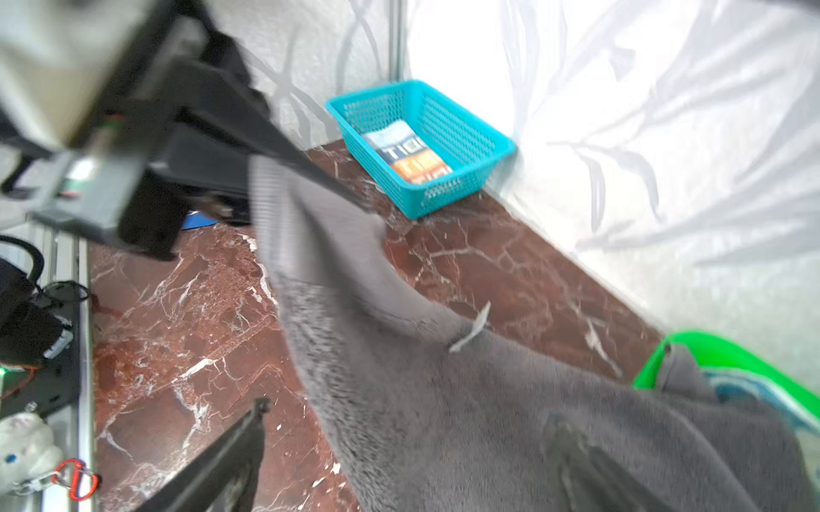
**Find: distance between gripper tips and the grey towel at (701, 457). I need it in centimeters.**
~30.5 centimeters

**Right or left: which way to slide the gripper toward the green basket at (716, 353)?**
right

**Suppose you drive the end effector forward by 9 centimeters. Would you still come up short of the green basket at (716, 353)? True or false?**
true

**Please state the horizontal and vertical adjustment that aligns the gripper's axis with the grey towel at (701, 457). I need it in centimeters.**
right: 25.0 centimeters; down: 15.6 centimeters

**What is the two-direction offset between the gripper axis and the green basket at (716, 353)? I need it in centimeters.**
right: 36.6 centimeters; down: 15.2 centimeters

